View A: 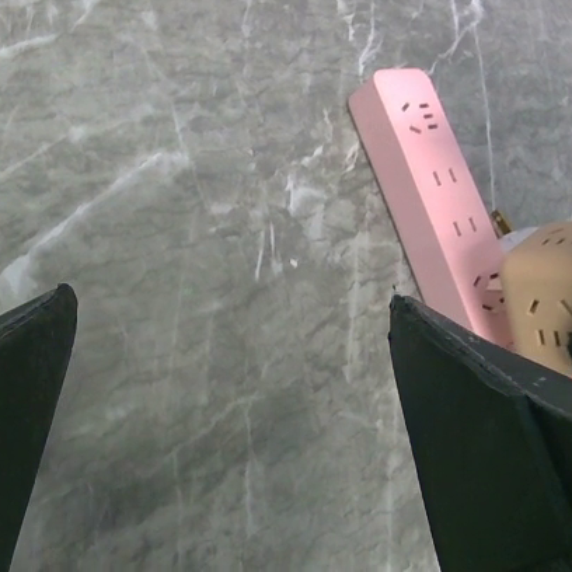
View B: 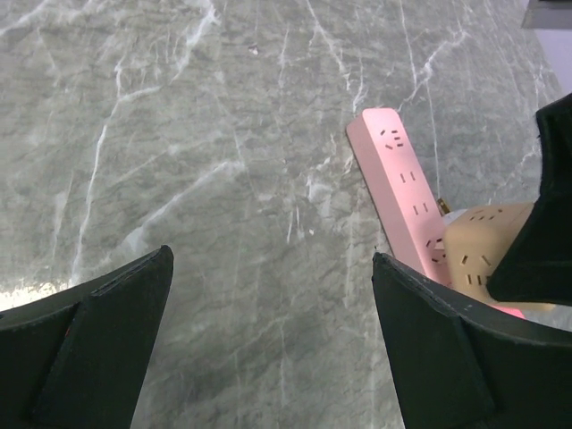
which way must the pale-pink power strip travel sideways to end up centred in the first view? Left.
